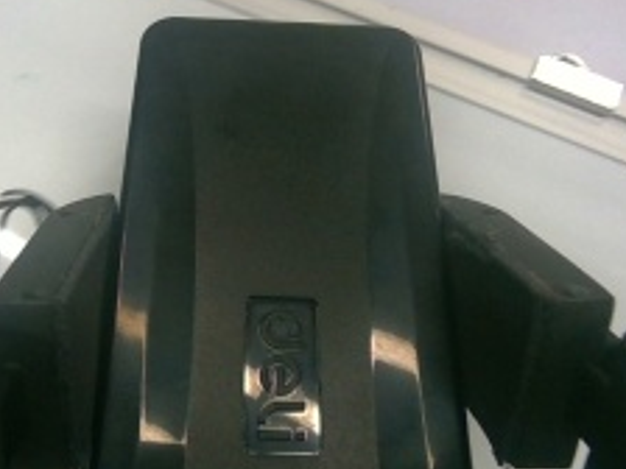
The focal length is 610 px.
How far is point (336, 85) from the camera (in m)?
0.09
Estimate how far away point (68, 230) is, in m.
0.08
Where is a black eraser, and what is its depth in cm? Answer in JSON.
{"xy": [272, 291], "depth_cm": 7.9}
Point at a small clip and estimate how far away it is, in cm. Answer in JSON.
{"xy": [577, 79], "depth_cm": 13.9}
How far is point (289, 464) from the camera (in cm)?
7.0
